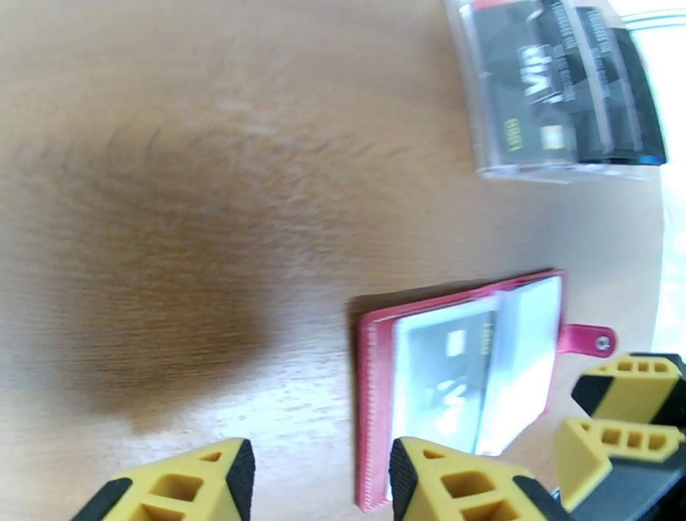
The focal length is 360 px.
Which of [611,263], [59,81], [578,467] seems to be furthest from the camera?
[611,263]

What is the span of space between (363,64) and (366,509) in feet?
0.641

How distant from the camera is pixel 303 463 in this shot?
5.14 inches

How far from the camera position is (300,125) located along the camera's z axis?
114mm

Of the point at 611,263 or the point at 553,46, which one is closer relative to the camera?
the point at 553,46

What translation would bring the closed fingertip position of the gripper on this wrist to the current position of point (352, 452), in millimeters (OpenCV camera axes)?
(8, 30, 49)

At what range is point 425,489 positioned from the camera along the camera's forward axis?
63 millimetres

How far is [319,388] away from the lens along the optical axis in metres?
0.129

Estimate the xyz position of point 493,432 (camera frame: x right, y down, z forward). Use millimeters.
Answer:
(92, 90, 169)

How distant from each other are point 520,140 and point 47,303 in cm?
20.1

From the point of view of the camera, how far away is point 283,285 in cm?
11.9

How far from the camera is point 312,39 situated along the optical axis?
0.111m

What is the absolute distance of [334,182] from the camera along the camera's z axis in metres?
0.122

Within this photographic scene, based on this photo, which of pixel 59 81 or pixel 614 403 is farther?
pixel 614 403

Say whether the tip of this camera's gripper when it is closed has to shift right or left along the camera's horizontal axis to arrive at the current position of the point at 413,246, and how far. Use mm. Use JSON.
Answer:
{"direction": "right", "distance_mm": 31}

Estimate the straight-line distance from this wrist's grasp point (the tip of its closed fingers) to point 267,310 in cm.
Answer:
5.0

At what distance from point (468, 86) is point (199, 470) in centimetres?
18.0

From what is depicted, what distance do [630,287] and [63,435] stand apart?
0.459 metres

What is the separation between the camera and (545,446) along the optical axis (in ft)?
0.733

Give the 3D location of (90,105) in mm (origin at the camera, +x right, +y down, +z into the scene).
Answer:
(-74, -51, 84)

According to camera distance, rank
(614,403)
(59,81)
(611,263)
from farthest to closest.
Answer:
1. (611,263)
2. (614,403)
3. (59,81)

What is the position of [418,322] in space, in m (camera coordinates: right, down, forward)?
(0.035, 0.020, 0.136)

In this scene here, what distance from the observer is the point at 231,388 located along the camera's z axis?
4.53 inches

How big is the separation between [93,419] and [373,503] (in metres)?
0.129

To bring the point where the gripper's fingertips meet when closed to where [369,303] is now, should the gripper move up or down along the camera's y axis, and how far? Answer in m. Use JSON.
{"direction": "up", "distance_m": 0.036}

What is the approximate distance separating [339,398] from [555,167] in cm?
13.9

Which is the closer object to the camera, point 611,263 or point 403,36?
point 403,36
